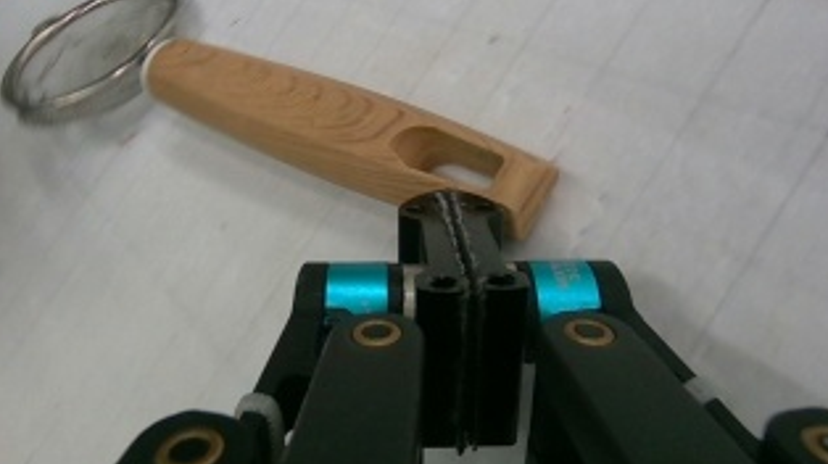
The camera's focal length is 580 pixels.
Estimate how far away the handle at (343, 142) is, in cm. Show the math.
Actual size ≈ 1.8 cm
Opposite edges: (329, 181), (362, 91)
Apparent size = sqrt((362 - 329)^2 + (181 - 91)^2) = 96 px
Depth = focal length * actual size / apparent size = 580 * 1.8 / 96 = 10.9 cm
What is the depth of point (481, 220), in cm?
8.7
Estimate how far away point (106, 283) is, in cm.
16.8
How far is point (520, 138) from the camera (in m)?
0.115
